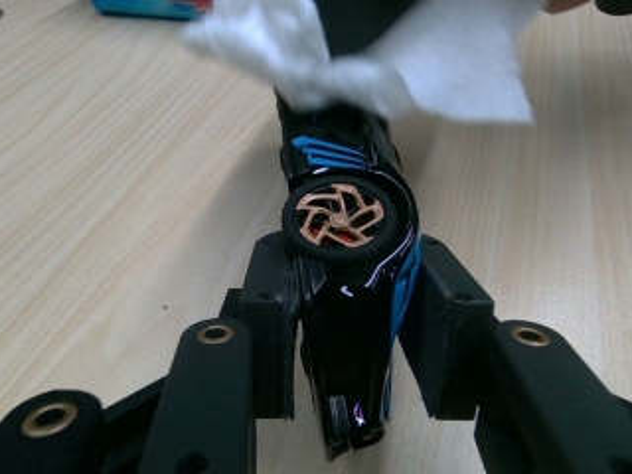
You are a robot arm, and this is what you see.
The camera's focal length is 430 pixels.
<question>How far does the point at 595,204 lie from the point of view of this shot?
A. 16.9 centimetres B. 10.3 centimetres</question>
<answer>A</answer>
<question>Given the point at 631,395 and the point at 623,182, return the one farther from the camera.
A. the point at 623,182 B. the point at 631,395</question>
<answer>A</answer>
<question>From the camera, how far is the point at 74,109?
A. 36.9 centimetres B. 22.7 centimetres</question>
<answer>B</answer>
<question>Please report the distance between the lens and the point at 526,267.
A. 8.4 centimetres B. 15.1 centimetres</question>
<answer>B</answer>
